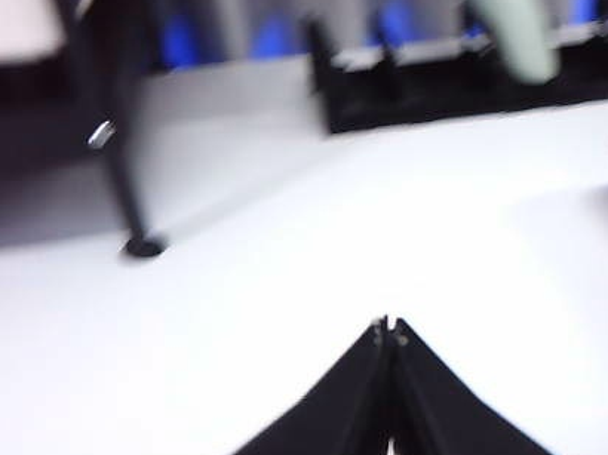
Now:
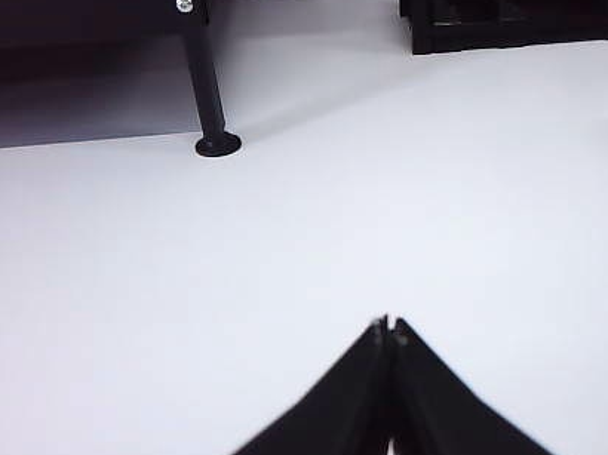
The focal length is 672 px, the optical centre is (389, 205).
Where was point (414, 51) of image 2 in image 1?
[328, 129]
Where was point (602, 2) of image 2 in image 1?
[492, 81]
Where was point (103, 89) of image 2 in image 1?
[22, 189]
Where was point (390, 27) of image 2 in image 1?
[305, 104]
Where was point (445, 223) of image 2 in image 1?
[361, 318]
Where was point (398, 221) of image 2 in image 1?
[318, 320]
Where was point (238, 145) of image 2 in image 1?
[165, 246]
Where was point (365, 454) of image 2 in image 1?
on the gripper
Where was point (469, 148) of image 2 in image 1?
[380, 238]
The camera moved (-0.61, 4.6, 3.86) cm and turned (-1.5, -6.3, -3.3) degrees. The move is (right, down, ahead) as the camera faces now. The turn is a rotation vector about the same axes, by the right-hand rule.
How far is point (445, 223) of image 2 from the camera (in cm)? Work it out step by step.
In image 1: (361, 318)
Lens distortion: small
Without the rotation = (361, 318) rotated by (1.5, 6.3, 3.3) degrees = (429, 300)
Shift in y = 300 - 223 = 77 px
Pixels from centre = 300 - 205 = 95 px
Depth = (focal length · move down - pixels from centre · move ahead) / shift = (672 · 4.6 - 95 · 3.86) / 77 = (3091.2 - 366.7) / 77 = 2724.5 / 77 = 35.4 cm
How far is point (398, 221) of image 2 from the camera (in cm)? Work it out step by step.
In image 1: (318, 320)
Lens distortion: small
Without the rotation = (318, 320) rotated by (1.5, 6.3, 3.3) degrees = (386, 299)
Shift in y = 299 - 221 = 78 px
Pixels from centre = 299 - 205 = 94 px
Depth = (focal length · move down - pixels from centre · move ahead) / shift = (672 · 4.6 - 94 · 3.86) / 78 = (3091.2 - 362.84) / 78 = 2728.36 / 78 = 35.0 cm
